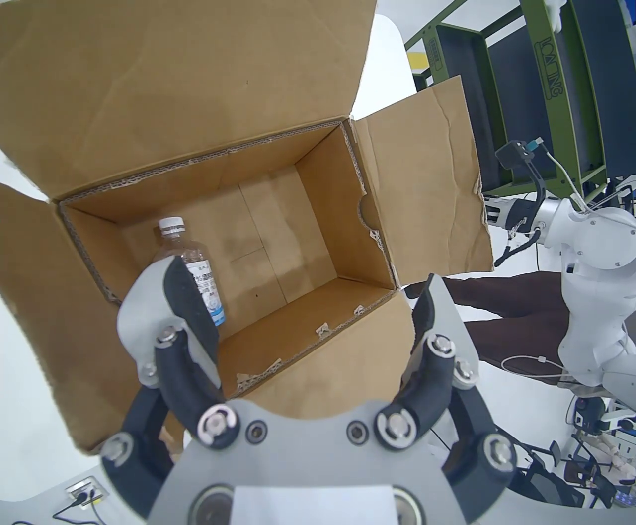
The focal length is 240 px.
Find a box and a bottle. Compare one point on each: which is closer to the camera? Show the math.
Box: at (137, 112), depth ≈ 16.0 cm
Bottle: at (177, 243), depth ≈ 31.6 cm
Compare the depths: 16.0 < 31.6
Answer: box
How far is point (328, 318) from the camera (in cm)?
32.4
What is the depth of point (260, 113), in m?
0.215
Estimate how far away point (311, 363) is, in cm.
27.2
